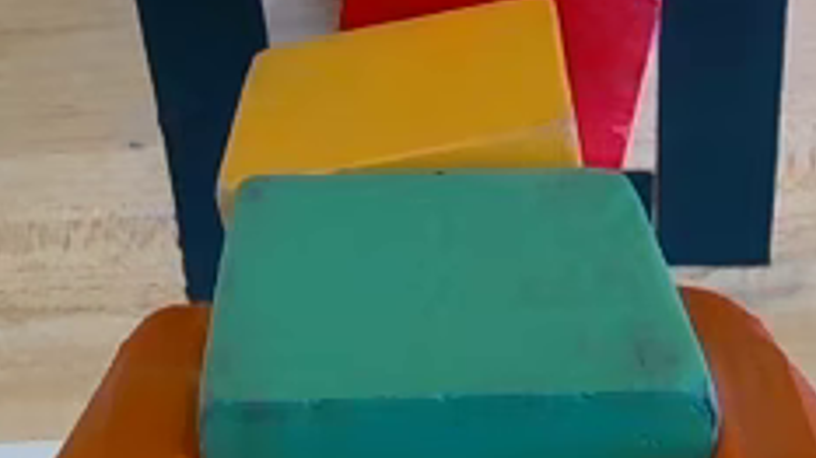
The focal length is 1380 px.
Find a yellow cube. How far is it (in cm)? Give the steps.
Location: (467, 85)
Opposite edges: (233, 126), (566, 79)
Size in the image = √((566 − 233)² + (126 − 79)²) = 336 px
Actual size ≈ 3.8 cm
Distance = focal length × actual size / size in the image = 1380 × 3.8 / 336 = 15.6 cm
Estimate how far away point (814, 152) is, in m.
0.228
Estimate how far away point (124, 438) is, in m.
0.115
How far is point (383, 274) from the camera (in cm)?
12.0
